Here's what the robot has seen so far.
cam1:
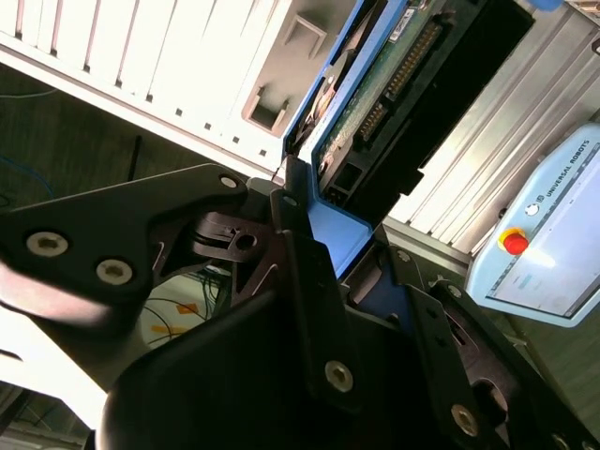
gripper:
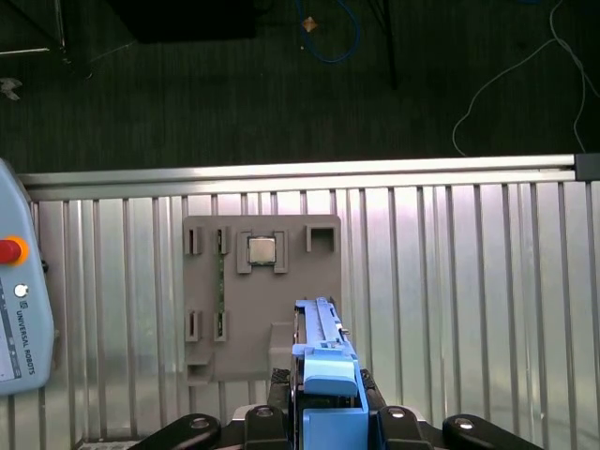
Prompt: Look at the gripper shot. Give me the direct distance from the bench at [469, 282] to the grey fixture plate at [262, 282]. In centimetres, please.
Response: They're about 28.0 centimeters apart.

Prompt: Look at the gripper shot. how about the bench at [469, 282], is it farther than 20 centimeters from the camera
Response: Yes.

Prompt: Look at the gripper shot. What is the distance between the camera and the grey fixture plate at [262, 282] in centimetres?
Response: Roughly 48.4 centimeters from the viewpoint.

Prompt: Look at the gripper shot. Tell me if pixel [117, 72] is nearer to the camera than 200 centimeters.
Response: Yes.

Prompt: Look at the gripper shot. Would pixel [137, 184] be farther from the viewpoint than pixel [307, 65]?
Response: No.

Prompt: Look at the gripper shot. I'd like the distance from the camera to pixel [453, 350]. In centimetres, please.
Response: It's roughly 50.0 centimeters from the lens.

